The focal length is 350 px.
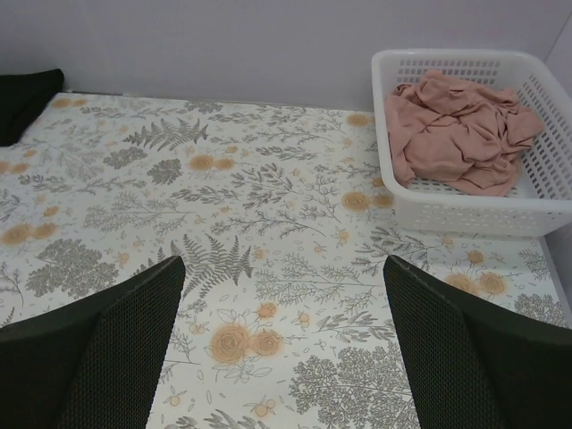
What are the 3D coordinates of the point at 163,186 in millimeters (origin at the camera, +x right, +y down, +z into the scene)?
(-196, -51, 556)

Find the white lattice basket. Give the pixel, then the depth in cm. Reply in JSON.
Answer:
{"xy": [465, 207], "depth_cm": 37.6}

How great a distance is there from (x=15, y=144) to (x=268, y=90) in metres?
0.485

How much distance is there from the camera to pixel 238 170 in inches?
22.52

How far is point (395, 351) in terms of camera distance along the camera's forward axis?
0.377 m

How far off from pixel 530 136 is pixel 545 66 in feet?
0.413

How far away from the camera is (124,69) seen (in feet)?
2.379

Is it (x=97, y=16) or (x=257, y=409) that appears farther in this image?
(x=97, y=16)

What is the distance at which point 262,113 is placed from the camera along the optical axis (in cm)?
67.2

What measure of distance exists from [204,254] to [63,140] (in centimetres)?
40.0

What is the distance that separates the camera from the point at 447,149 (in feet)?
1.635

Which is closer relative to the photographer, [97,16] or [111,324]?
[111,324]

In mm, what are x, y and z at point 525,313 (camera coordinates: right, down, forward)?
(276, 109, 399)

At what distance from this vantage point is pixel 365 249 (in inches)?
18.20

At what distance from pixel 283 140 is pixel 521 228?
1.245ft

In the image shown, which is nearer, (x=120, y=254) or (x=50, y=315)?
(x=50, y=315)

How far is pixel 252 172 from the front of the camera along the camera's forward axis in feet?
1.862

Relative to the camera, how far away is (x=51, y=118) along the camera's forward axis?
69.2cm
